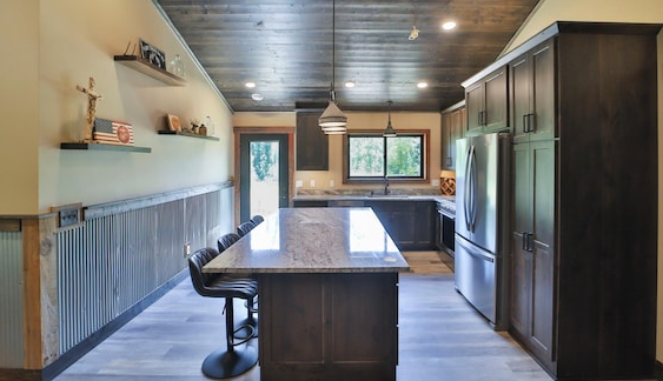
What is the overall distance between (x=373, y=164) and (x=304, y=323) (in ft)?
15.8

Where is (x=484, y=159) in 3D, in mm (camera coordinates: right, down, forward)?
(1339, -273, 3568)

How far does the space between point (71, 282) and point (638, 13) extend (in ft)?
14.3

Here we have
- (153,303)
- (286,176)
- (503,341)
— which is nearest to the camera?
(503,341)

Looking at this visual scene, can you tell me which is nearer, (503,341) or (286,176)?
(503,341)

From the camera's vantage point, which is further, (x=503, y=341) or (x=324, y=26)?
(x=324, y=26)

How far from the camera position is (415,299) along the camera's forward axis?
4260 millimetres

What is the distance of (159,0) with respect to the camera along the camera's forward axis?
416 cm

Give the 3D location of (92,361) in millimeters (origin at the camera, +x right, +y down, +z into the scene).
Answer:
(-1707, 1225, 2984)

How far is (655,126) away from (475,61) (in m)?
2.96

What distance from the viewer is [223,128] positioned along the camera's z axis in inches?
256

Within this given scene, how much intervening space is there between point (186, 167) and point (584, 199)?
13.7 ft

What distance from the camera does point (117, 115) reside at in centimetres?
349

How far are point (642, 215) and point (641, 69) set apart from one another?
0.94 meters

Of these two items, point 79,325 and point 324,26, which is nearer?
point 79,325

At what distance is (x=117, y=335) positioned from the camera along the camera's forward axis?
3.43 metres

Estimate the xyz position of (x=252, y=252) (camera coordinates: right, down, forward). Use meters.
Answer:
(-0.50, 0.39, 2.60)

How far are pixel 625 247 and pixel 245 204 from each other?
18.4 feet

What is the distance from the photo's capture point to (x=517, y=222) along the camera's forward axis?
323cm

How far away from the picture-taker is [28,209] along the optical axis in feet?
8.56

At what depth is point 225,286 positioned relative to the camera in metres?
2.81

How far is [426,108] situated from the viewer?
22.7 ft

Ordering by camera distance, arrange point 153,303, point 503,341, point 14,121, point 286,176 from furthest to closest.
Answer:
point 286,176
point 153,303
point 503,341
point 14,121
